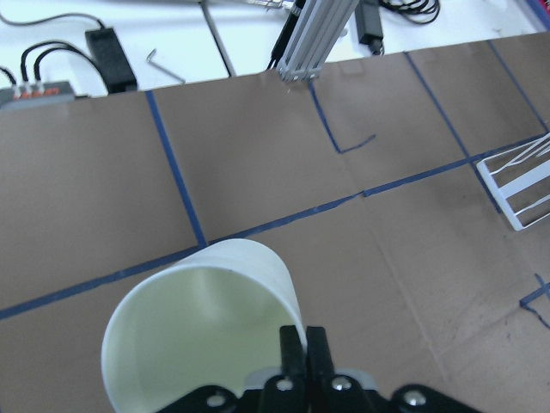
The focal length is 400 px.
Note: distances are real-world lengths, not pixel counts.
As the crow flies, pixel (x=1, y=230) to pixel (x=235, y=230) is 0.260 m.
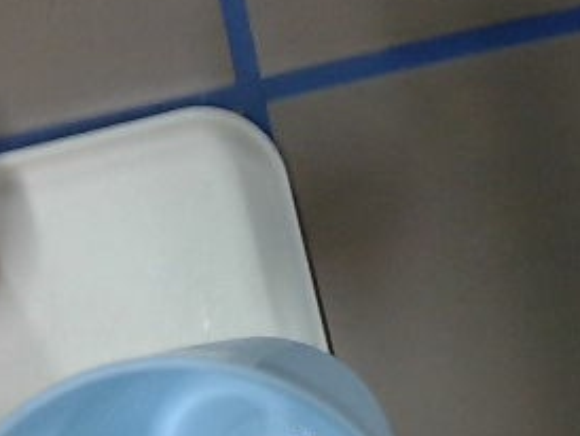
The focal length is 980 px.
As the crow flies, pixel (x=236, y=9) to pixel (x=352, y=45) is 0.049 m.
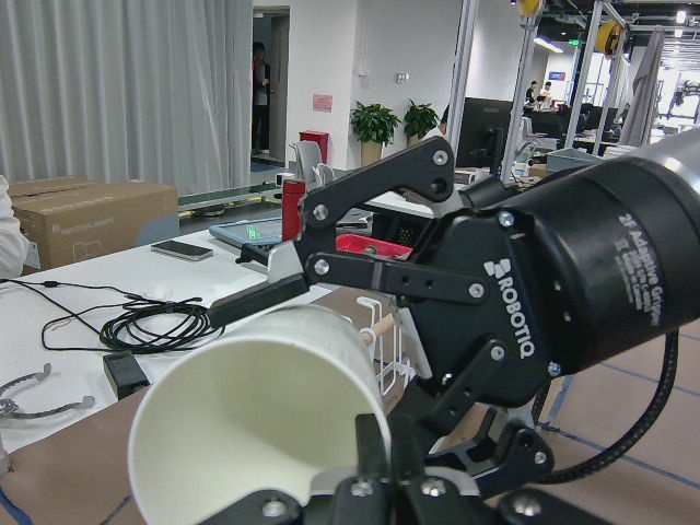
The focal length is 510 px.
As the crow flies, pixel (x=196, y=318) to pixel (x=482, y=330) is 0.916 m.
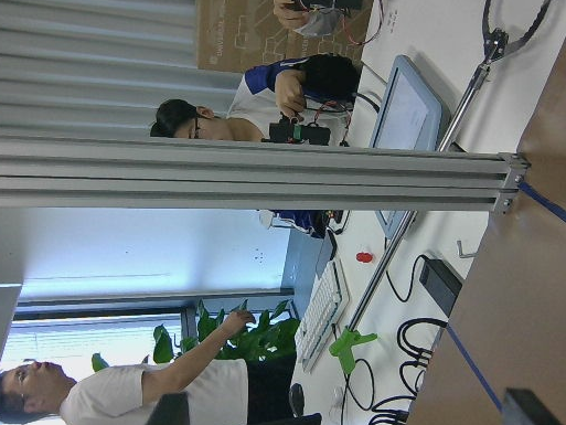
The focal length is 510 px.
As the crow flies, pixel (x=234, y=44) to pixel (x=403, y=274) is 2.154 m.
